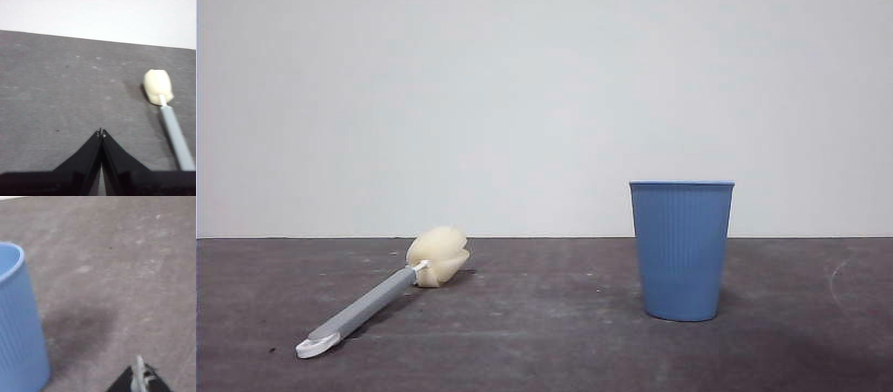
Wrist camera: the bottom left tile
(1) Is it more than 20 in from the camera to the spot at pixel x=135, y=280? Format: JSON
Solution: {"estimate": false}
(2) Can you tell how far the spot at pixel x=195, y=350 is from the camera, in inches? Format: JSON
Solution: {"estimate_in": 12.3}
(3) At what distance from the camera does the spot at pixel x=166, y=214 appear, in inches? Format: JSON
Solution: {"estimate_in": 22.1}
(4) Need depth of the spot at pixel x=49, y=259 from the camera. Answer in inches. Format: JSON
Solution: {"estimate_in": 20.7}
(5) Figure out whether the spot at pixel x=63, y=265 or the spot at pixel x=162, y=357 is nearer the camera. Format: JSON
Solution: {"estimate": "spot at pixel x=162, y=357"}
(6) Where along the depth axis is the spot at pixel x=31, y=367, counting from the camera, in inches? Format: JSON
Solution: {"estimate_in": 11.9}
(7) Q: distance between the spot at pixel x=63, y=265 and the spot at pixel x=135, y=280, in inches? Format: JSON
Solution: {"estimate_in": 4.5}
(8) Distance between the spot at pixel x=162, y=357 and the spot at pixel x=195, y=350 please
Answer in inches. Format: JSON
Solution: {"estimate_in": 1.1}
